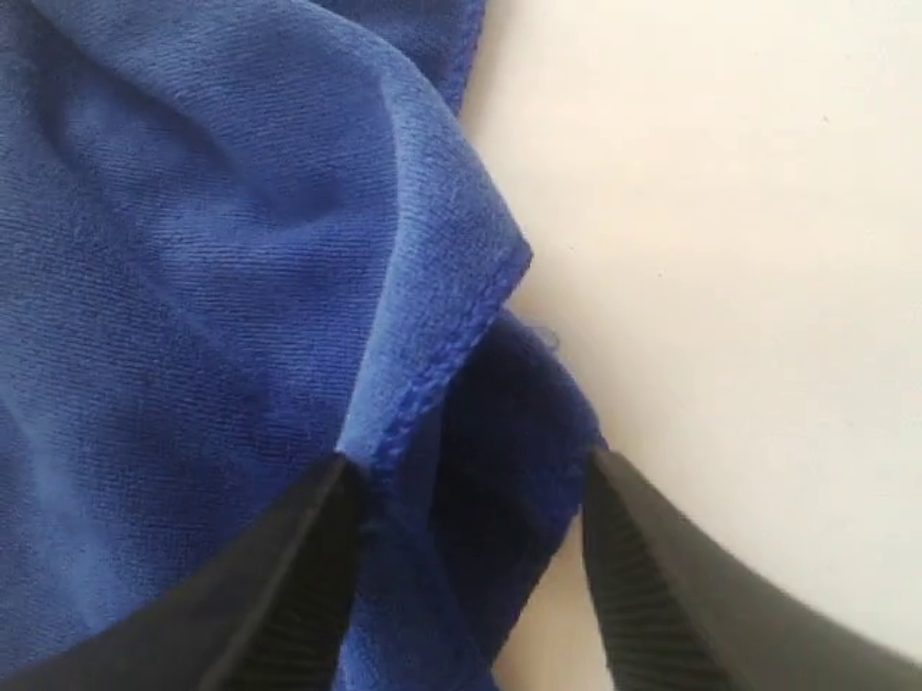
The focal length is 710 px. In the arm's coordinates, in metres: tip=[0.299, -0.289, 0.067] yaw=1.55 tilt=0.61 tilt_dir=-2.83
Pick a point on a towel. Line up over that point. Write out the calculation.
Towel: at (216, 259)
Going straight down, the gripper lands at: (498, 495)
Error right in the image: about -0.060 m
Error up in the image: about 0.051 m
Image right, in the arm's axes = (cos(yaw), sin(yaw)) = (cos(1.55), sin(1.55)) = (0.021, 1.000)
Image up, in the arm's axes = (-sin(yaw), cos(yaw)) = (-1.000, 0.021)
Move = error right * image right + error up * image up = -0.060 * (0.021, 1.000) + 0.051 * (-1.000, 0.021) = (-0.052, -0.059) m
Goal = tip + move = (0.299, -0.289) + (-0.052, -0.059) = (0.247, -0.348) m
Length of the move = sqrt((-0.052)^2 + (-0.059)^2) = 0.079 m
Already lined up (within 0.02 m)? 0.079 >= 0.02, so no
